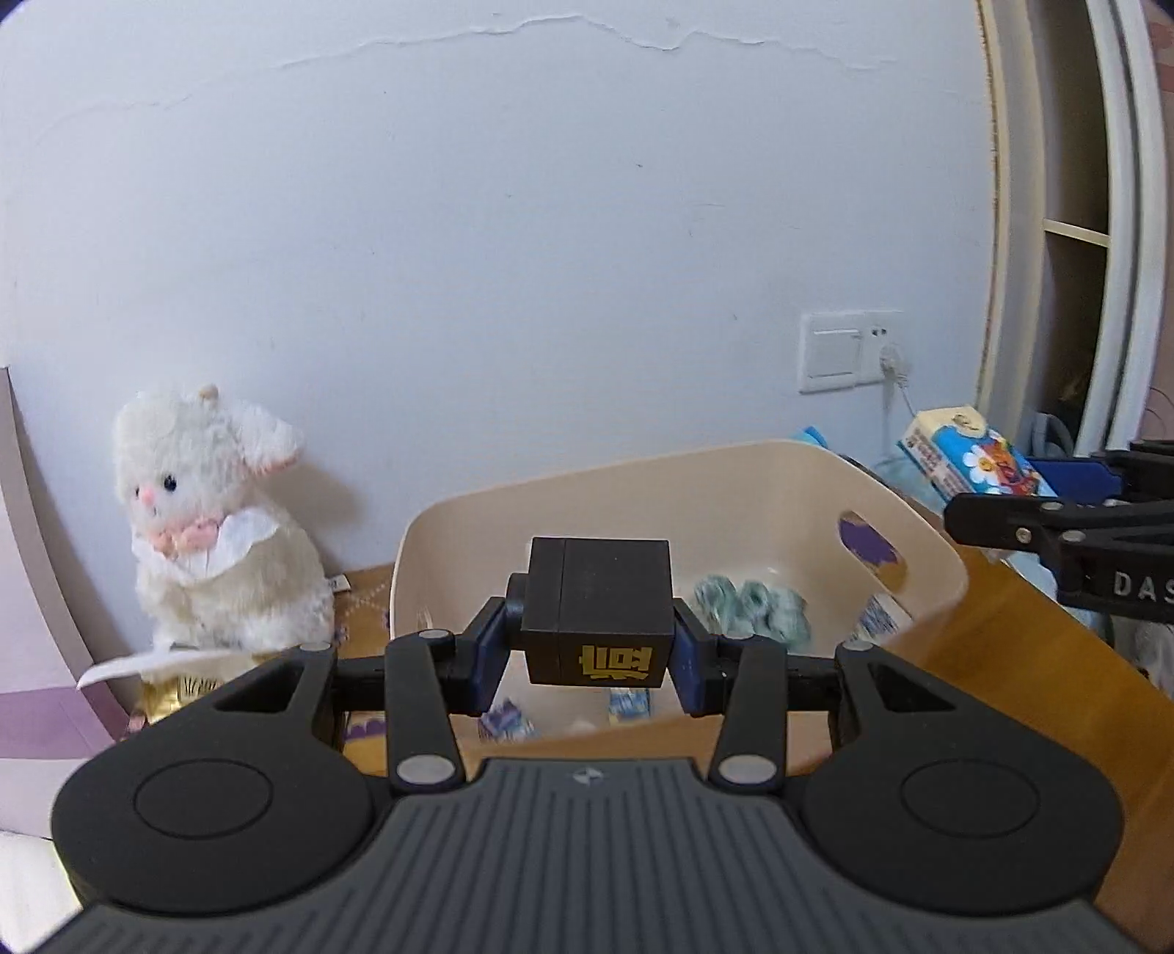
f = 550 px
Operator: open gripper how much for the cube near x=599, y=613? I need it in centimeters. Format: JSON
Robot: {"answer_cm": 3.7}
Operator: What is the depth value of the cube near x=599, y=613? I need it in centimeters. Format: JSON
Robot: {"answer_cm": 13.0}
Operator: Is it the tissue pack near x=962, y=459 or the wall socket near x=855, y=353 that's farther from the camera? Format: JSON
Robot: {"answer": "wall socket"}
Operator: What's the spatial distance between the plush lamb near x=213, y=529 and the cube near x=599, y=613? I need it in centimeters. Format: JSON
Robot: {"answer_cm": 31.3}
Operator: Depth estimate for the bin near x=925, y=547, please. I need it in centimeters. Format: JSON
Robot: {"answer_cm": 27.8}
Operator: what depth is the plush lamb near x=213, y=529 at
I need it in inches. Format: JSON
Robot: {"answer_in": 12.1}
